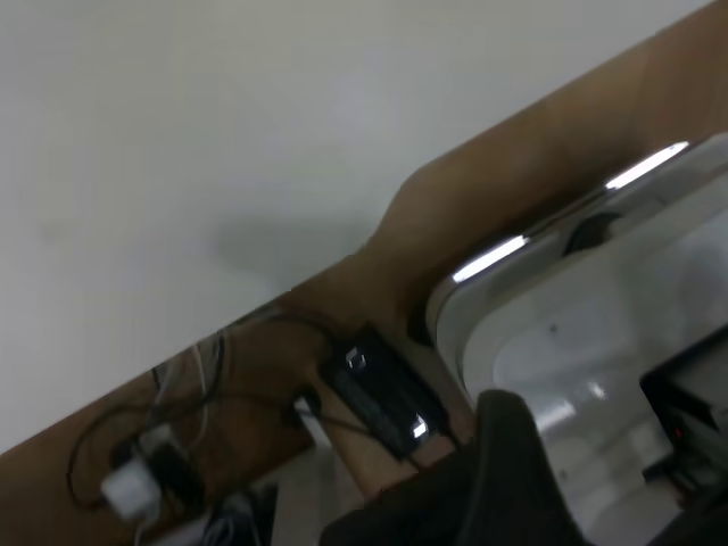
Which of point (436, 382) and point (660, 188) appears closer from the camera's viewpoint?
point (660, 188)

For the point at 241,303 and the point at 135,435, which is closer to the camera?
the point at 241,303

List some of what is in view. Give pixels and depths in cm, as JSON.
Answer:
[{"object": "black box", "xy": [387, 393], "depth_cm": 133.1}, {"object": "white housing", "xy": [590, 320], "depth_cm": 73.9}]

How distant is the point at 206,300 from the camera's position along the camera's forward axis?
430 mm

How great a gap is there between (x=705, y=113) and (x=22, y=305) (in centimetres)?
127.3

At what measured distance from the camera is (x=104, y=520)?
128.7 centimetres

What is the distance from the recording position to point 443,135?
42.5 centimetres

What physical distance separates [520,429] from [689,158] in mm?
893

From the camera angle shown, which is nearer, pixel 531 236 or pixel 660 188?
pixel 660 188

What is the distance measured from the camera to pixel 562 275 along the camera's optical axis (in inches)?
29.04

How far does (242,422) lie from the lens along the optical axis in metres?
1.314

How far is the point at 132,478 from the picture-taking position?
119.9cm

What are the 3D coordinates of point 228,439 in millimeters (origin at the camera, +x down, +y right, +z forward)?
(298, -270, 1316)

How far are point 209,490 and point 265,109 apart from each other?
3.513 feet

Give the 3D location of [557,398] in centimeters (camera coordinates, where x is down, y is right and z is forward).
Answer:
(12.9, 20.5, 76.9)

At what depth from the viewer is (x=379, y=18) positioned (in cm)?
41.3

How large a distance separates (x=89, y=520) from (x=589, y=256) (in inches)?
40.72

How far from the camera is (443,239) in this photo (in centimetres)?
131.4
